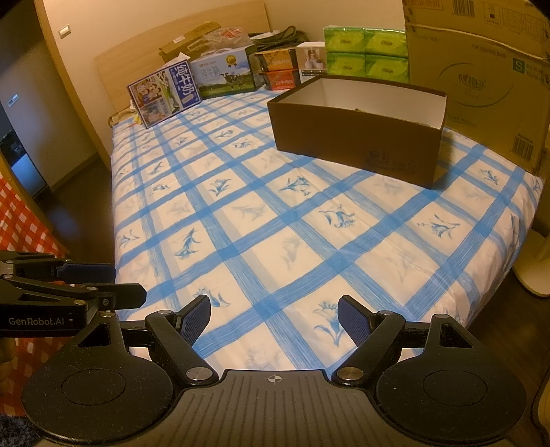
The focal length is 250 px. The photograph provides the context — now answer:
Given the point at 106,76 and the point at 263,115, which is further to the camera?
the point at 106,76

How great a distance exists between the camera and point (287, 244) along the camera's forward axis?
1.226 ft

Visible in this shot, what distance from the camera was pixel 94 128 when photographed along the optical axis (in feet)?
4.659

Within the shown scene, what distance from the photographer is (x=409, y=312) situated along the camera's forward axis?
0.264 m

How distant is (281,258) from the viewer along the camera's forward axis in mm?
360

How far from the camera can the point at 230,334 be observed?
29.5 cm

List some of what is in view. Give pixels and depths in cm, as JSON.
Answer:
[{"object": "open brown cardboard box", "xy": [353, 138], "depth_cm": 42.1}, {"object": "blue-and-white checked sheet", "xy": [275, 233], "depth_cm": 39.3}]

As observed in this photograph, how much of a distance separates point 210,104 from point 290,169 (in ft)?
2.248

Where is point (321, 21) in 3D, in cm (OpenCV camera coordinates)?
(30.0, -134.7, 117.2)

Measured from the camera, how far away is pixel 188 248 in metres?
0.410

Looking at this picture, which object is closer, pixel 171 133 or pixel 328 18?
pixel 171 133

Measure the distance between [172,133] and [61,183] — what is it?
8.718ft

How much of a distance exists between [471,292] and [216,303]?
34.4 cm

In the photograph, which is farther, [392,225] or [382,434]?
[392,225]

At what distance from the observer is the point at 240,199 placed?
18.45 inches

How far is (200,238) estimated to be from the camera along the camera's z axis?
0.419 metres

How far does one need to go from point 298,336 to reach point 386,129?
34.2 cm

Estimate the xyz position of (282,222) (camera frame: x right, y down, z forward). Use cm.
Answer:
(1.4, -2.2, 40.6)
